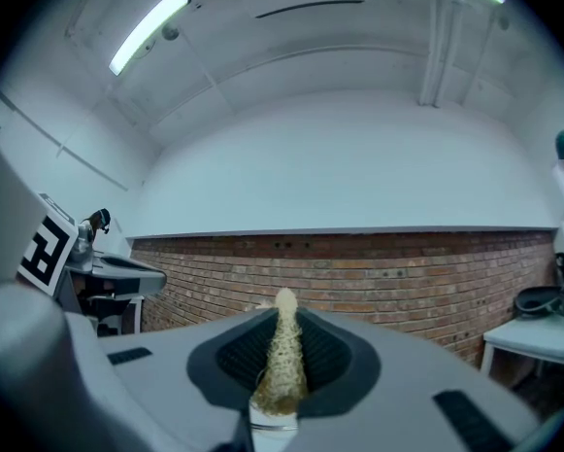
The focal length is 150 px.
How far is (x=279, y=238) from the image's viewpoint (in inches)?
37.01

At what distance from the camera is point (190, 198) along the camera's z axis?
1184 mm

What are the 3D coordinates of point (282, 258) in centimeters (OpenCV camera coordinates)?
(0.5, 19.7, 88.3)

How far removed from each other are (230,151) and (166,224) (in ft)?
2.96

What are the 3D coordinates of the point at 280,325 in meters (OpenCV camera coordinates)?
(-0.002, 0.076, 0.099)

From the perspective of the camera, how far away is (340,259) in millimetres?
779

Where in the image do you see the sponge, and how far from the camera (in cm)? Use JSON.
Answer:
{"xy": [283, 358], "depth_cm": 7.9}

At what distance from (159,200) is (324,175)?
1.74 m

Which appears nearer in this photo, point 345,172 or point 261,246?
point 345,172

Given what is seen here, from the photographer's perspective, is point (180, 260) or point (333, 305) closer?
point (333, 305)

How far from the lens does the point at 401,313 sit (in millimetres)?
560

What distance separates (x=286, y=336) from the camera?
92mm

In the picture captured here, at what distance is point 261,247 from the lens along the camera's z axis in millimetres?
954

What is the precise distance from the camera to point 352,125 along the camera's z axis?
0.96m

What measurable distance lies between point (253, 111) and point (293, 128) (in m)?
0.76

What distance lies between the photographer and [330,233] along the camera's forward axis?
0.85 metres

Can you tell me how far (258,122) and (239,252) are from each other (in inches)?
50.02

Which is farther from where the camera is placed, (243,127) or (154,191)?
(154,191)
